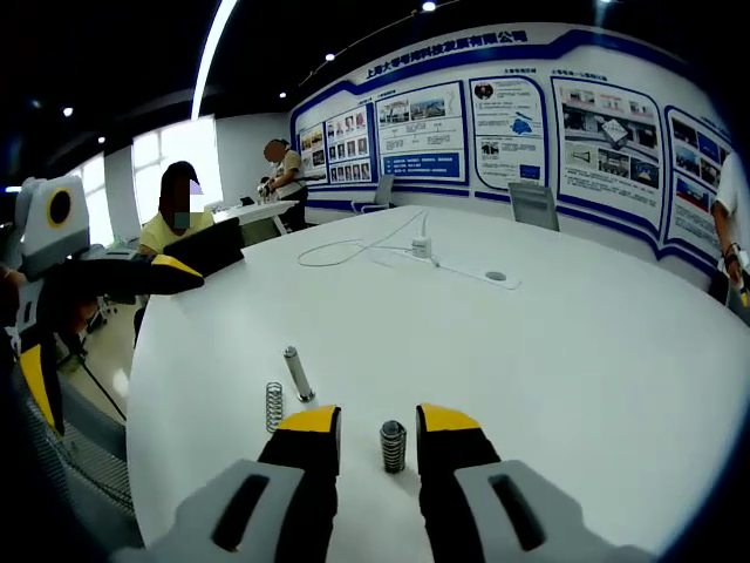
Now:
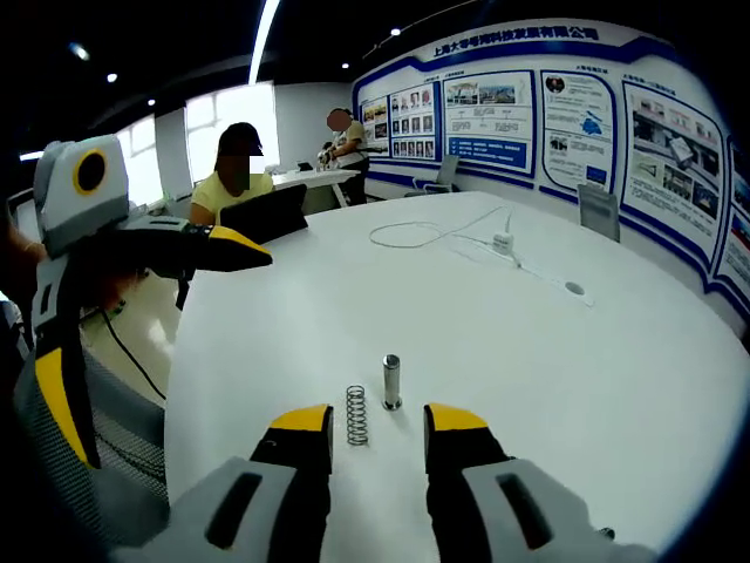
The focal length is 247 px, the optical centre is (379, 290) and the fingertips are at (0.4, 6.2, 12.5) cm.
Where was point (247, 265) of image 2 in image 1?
[186, 288]
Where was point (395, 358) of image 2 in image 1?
[293, 348]
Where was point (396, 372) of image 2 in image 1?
[296, 360]
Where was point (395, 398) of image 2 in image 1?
[307, 390]
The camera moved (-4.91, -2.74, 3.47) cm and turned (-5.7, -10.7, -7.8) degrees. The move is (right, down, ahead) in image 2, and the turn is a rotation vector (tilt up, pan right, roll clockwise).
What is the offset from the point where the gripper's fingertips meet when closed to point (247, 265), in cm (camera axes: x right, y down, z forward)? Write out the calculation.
In image 1: (186, 288)
Lens distortion: too large to triangulate
Depth: about 15.7 cm
Right of the camera: about -9.4 cm
Down from the camera: about -1.8 cm
Offset = (right, down, depth) - fingertips = (-9.4, -1.8, 15.7) - (0.4, 6.2, 12.5) = (-9.8, -8.0, 3.2) cm
Between the fingers? no
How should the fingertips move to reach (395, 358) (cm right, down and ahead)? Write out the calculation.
In image 1: (293, 348)
Lens distortion: too large to triangulate
Depth: about 16.7 cm
Right of the camera = (x - centre x) * depth / focal length = (395 - 379) * 16.7 / 247 = 1.1 cm
Down from the camera = (y - centre y) * depth / focal length = (358 - 290) * 16.7 / 247 = 4.6 cm
Offset = (right, down, depth) - fingertips = (1.1, 4.6, 16.7) - (0.4, 6.2, 12.5) = (0.7, -1.6, 4.2) cm
Between the fingers? no
